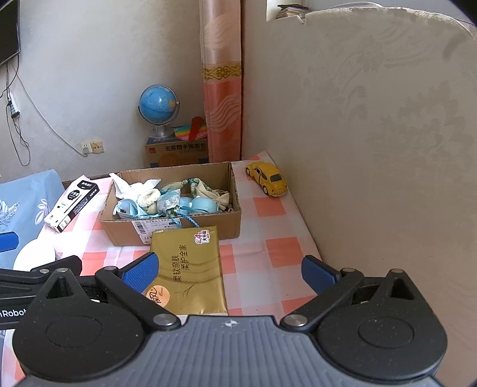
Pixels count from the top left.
Answer true or false: the globe is to the left of the yellow toy car. true
A gripper starting at the camera moves straight at a fixed speed. Which of the globe or the yellow toy car takes more time to reach? the globe
If someone wrongly assumed the yellow toy car and the globe were equally far from the camera, would they overestimate or underestimate how big the yellow toy car is compared with the globe? overestimate
If the photo were cut vertically halfway between the globe and the yellow toy car, would the yellow toy car be on the right or left piece? right
If the image were displayed upside down on a monitor, which of the globe or the yellow toy car would a viewer see further down the screen? the globe
